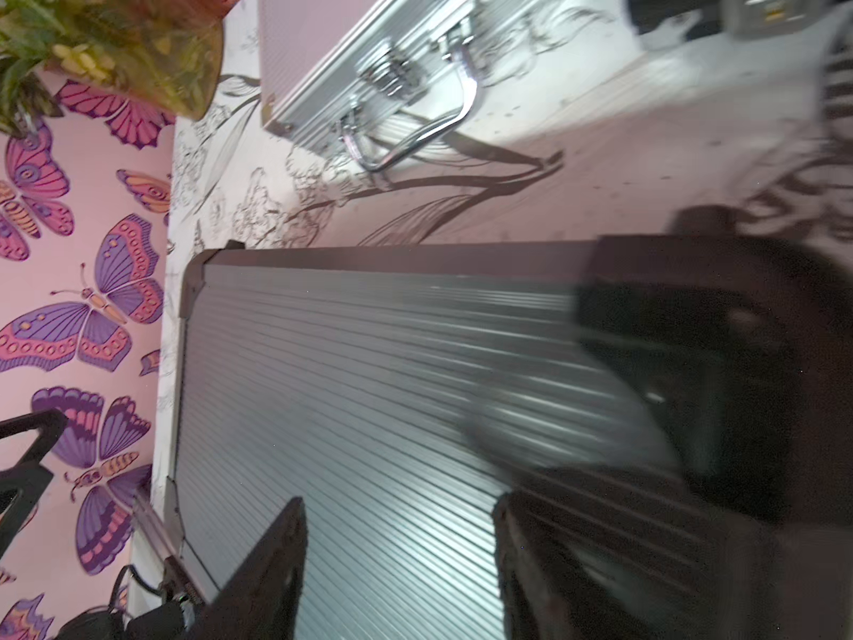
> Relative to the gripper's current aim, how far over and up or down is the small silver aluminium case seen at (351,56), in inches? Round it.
1 in left, 5 in up
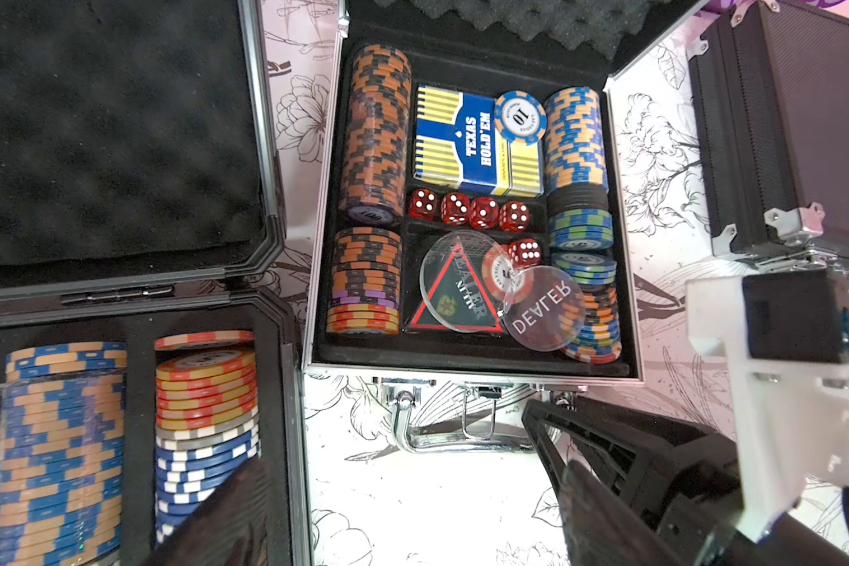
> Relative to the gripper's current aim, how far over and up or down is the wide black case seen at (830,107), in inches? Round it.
12 in right, 2 in up
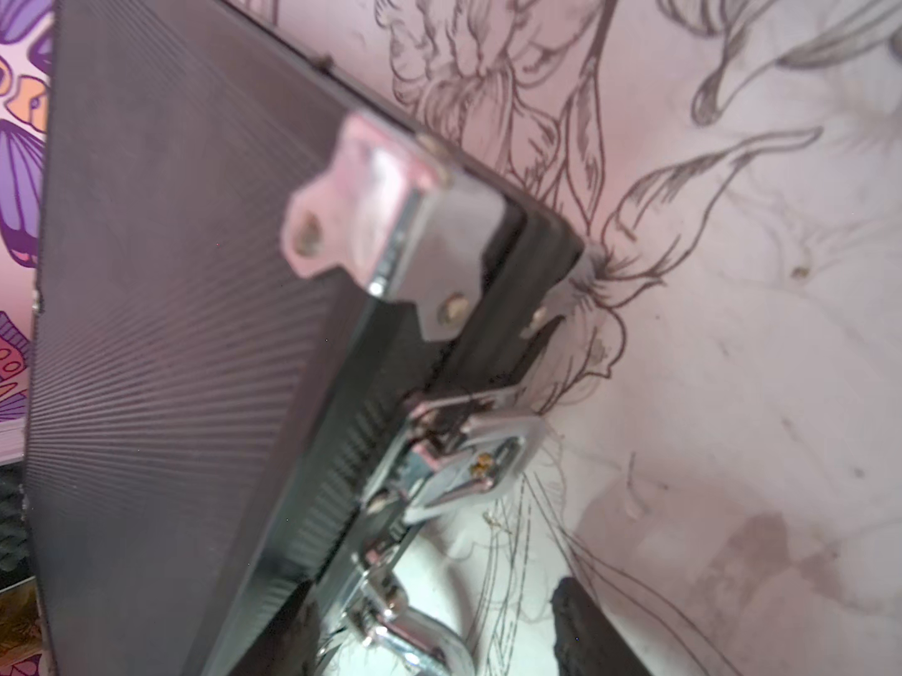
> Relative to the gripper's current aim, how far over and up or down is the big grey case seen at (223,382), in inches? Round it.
2 in left, 2 in up
